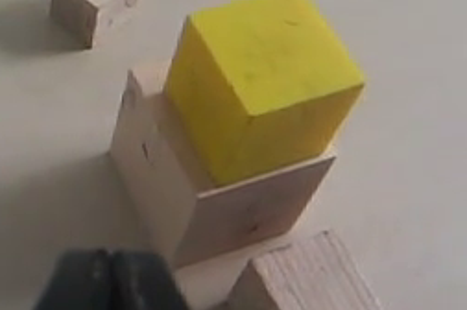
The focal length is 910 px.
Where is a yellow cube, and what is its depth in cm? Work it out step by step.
Position in the image: (263, 82)
Opposite edges: (183, 121), (339, 42)
Apparent span = sqrt((339 - 183)^2 + (121 - 42)^2) = 175 px
Real span ≈ 8.1 cm
Depth = focal length * real span / apparent span = 910 * 8.1 / 175 = 42.1 cm
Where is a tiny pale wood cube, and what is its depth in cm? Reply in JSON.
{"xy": [303, 303], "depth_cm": 41.8}
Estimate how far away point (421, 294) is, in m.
0.492
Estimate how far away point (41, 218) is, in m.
0.489
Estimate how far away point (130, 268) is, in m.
0.109
